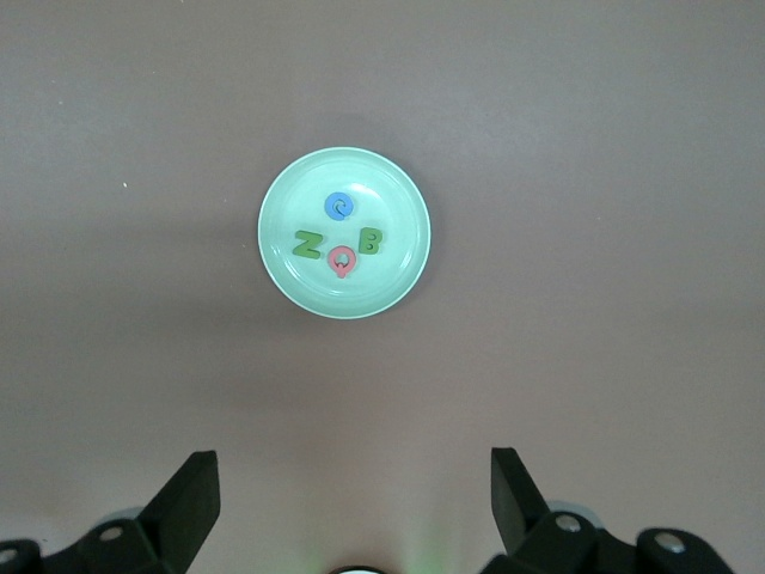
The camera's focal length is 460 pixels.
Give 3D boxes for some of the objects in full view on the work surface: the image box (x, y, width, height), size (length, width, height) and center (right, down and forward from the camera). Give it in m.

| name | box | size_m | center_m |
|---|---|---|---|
| mint green plate | [258, 147, 172, 172] | [0.195, 0.192, 0.019] | [-0.044, -0.061, 0.546] |

